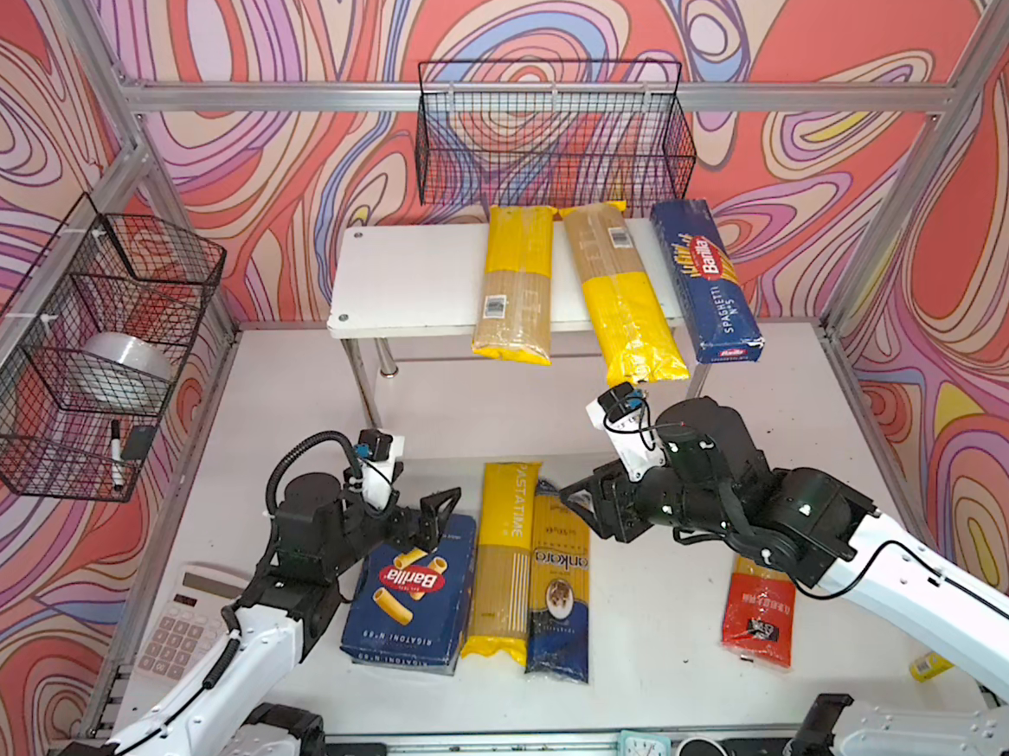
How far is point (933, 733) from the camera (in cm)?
55.2
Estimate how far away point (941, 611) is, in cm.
44.4
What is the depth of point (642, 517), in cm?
62.5
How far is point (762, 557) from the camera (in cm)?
50.5
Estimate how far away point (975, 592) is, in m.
0.45
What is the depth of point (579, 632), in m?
0.85
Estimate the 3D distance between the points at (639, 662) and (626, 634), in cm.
3.8
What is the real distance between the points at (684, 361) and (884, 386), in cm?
64.6
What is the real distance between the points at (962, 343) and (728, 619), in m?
0.54
